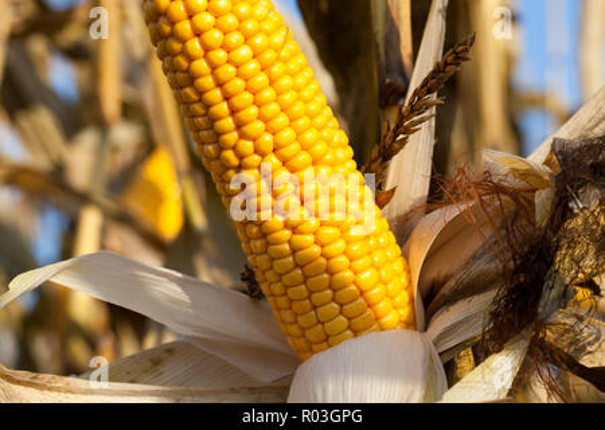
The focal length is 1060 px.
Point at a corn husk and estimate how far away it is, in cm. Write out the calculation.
Pixel: (373, 371)
Edge pixels: (292, 382), (440, 363)
Size in the image = √((440 - 292)² + (382 - 363)²) = 149 px
True size ≈ 5.4 cm
Depth = focal length · true size / size in the image = 1060 · 5.4 / 149 = 38.4 cm
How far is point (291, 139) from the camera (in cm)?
39.4
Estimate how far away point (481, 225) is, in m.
0.416
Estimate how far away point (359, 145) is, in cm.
51.7
